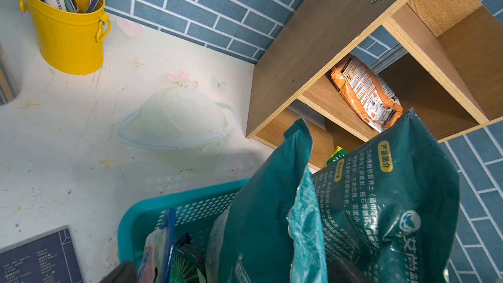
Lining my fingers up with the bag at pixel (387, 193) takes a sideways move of 129 mm right.
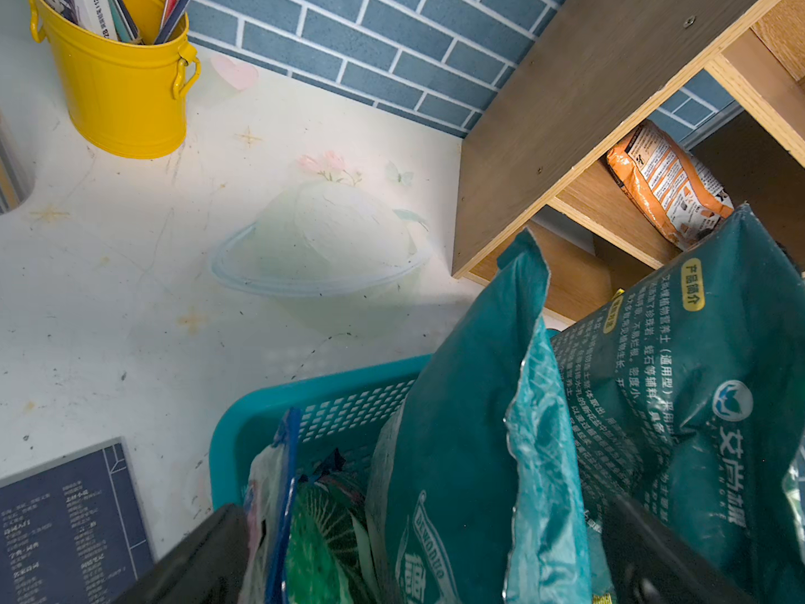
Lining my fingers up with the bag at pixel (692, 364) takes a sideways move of 126 mm right.
